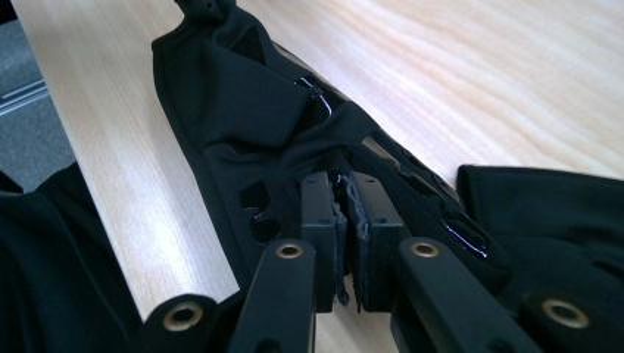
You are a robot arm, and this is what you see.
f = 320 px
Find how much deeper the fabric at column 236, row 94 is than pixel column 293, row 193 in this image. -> 2.3 cm.
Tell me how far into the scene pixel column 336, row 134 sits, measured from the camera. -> 14.3 cm.
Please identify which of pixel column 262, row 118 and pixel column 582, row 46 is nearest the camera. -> Pixel column 262, row 118.
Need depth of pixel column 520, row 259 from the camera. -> 14.9 cm.
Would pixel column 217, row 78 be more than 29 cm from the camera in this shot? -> Nope.
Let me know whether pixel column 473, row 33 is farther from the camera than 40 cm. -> Nope.
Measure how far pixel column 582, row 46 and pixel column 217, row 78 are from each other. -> 24.6 cm.
